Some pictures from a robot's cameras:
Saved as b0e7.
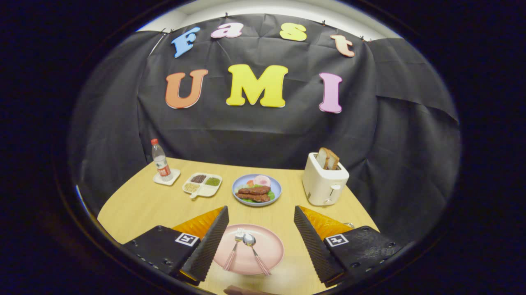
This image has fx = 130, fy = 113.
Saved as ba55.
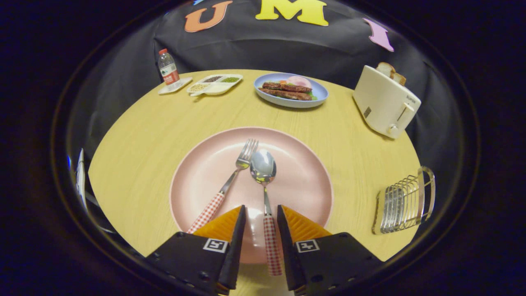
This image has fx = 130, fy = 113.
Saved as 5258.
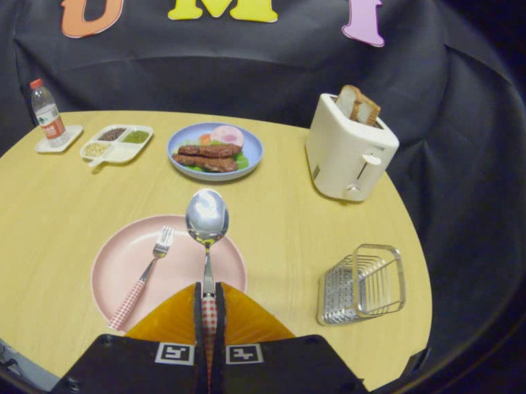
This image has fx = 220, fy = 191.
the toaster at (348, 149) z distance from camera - 345 mm.
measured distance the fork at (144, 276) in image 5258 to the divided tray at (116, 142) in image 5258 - 361 mm.
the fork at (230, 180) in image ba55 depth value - 164 mm.
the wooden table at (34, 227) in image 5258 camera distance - 226 mm.
